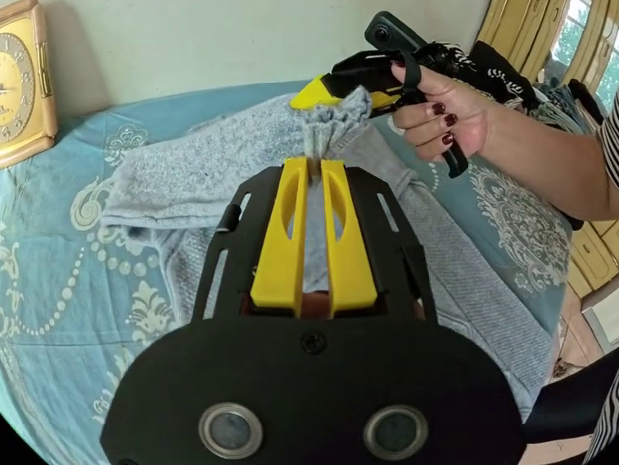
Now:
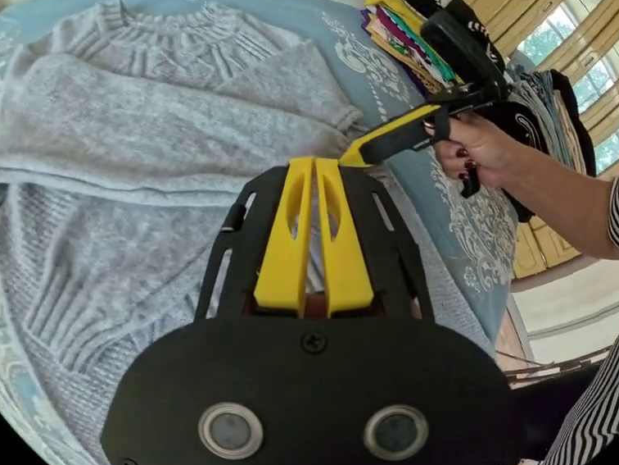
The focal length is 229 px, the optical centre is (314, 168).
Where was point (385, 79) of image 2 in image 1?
hidden
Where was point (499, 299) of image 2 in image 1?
[554, 298]
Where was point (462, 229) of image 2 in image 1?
[510, 244]
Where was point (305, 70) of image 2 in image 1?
[371, 148]
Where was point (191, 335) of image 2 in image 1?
on the gripper
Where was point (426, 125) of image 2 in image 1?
moved
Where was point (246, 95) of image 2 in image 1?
hidden
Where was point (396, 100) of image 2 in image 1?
hidden
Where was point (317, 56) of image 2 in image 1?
[376, 134]
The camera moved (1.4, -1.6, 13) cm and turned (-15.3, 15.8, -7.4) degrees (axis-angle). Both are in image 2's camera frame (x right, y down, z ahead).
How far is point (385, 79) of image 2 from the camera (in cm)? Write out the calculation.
In image 1: hidden, so can't triangulate
Estimated depth: about 44.9 cm
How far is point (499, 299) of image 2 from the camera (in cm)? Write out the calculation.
In image 1: (554, 298)
Lens distortion: too large to triangulate
Estimated depth: about 27.6 cm
